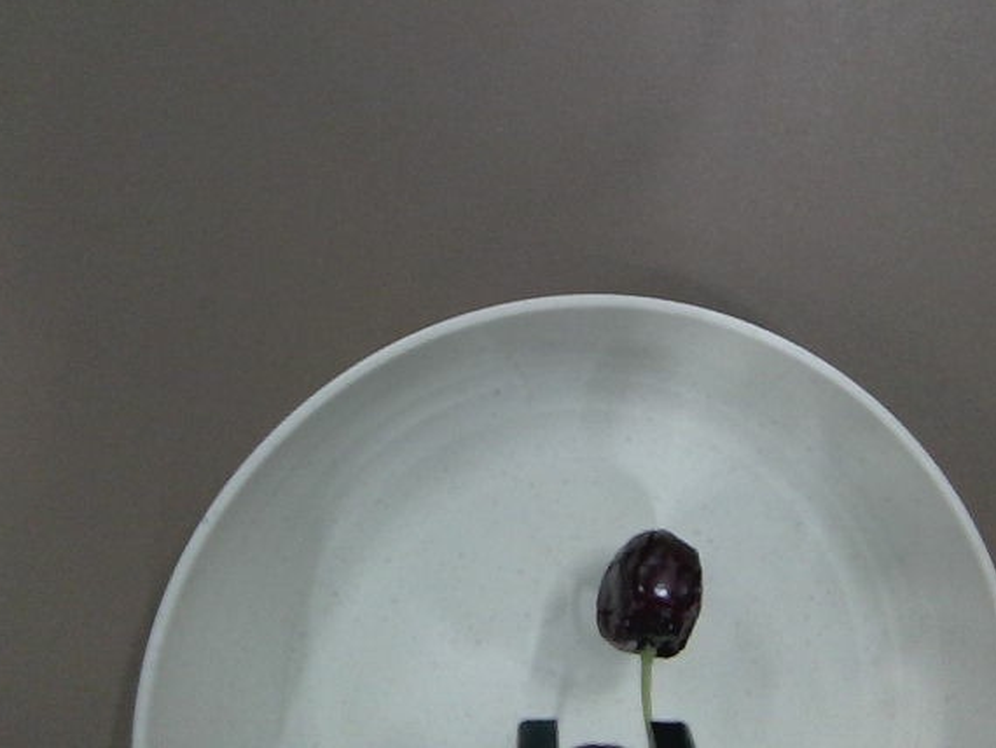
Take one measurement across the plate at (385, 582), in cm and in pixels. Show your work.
Physical span ≈ 17.1 cm
Edge pixels: (203, 521), (970, 521)
Span in pixels = 970 - 203 = 767 px
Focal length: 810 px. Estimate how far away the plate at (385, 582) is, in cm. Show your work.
Depth = focal length · physical span / span in pixels = 810 · 17.1 / 767 = 18.1 cm
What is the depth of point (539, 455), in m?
0.203
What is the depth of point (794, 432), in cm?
19.8
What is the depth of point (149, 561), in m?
0.200
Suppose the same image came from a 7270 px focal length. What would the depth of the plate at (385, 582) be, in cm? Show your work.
Depth = focal length · physical span / span in pixels = 7270 · 17.1 / 767 = 162.1 cm
